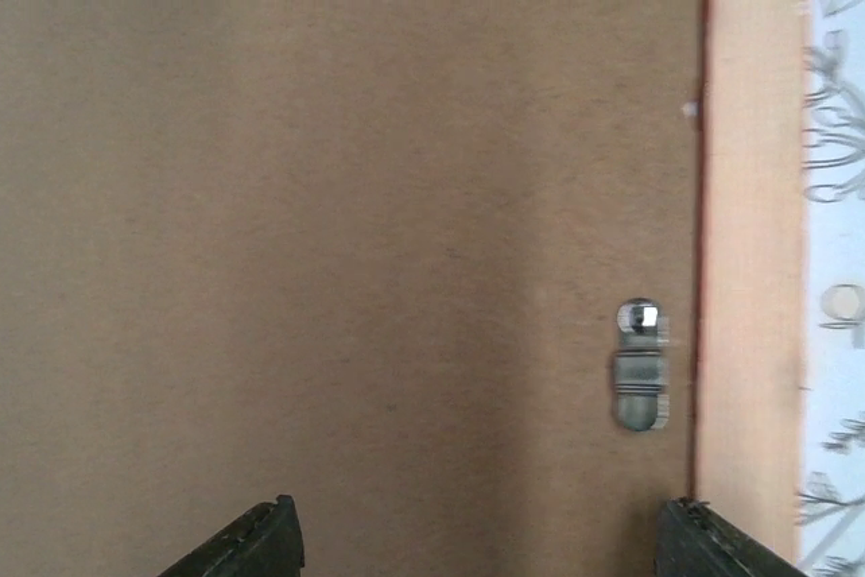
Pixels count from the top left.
Is the robot's tool lined up with the small metal clip at x=642, y=384, allowing 1.9 centimeters of error?
No
How much more must the gripper move forward for its fingers to be level with the small metal clip at x=642, y=384 in centimetres?
1.6
